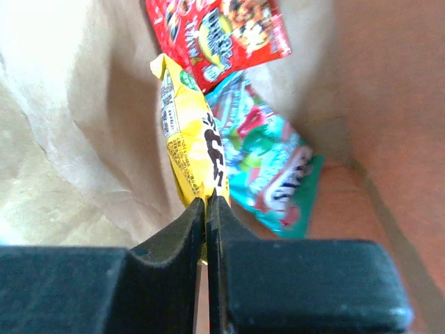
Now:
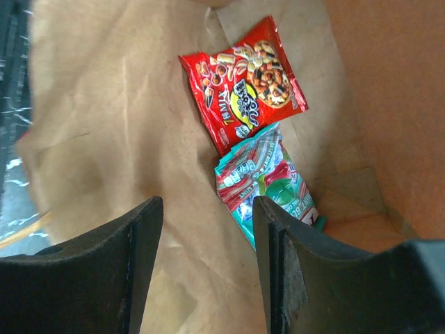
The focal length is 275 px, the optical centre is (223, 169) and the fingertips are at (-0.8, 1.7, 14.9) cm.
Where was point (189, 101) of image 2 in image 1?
[145, 23]
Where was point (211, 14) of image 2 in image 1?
out of view
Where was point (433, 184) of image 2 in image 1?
[401, 141]
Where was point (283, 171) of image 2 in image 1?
[256, 118]
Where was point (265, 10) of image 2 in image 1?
out of view
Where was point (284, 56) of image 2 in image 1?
out of view
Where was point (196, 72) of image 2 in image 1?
out of view
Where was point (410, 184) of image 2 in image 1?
[379, 139]
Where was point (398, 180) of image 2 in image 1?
[367, 134]
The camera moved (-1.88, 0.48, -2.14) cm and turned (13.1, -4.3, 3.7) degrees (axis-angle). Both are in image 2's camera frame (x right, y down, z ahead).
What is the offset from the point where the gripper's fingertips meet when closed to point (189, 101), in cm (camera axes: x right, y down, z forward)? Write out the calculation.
Same point in image 1: (145, 23)
Lens distortion: small
Corrected for the turn = (145, 23) rotated by (-13.1, 4.3, -3.7) degrees = (166, 102)
Parallax in x = 166 - 189 = -23 px
Pixels from centre = 166 - 223 = -57 px
Depth = (focal length * move right - pixels from centre * move ahead) / parallax = (275 * (-1.88) - (-57) * (-2.14)) / (-23) = (-517 - 121.98) / (-23) = -638.98 / (-23) = 27.8 cm
Right of the camera = (x - centre x) * depth / focal length = (189 - 223) * 27.8 / 275 = -3.4 cm
Down from the camera = (y - centre y) * depth / focal length = (101 - 169) * 27.8 / 275 = -6.9 cm
From the fingertips = (right, down, depth) - fingertips = (-3.4, -6.9, 27.8) - (-0.8, 1.7, 14.9) = (-2.6, -8.6, 12.9) cm
If I closed now, would that point be between the fingertips? no
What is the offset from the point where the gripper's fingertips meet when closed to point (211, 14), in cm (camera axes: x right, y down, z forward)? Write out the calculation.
Same point in image 1: out of view, so can't triangulate
Depth by eye ~ 30.9 cm
Right of the camera ~ -1.4 cm
Down from the camera ~ -17.7 cm
From the fingertips = (right, down, depth) - fingertips = (-1.4, -17.7, 30.9) - (-0.8, 1.7, 14.9) = (-0.6, -19.4, 16.0) cm
If I closed now, would that point be between the fingertips? no
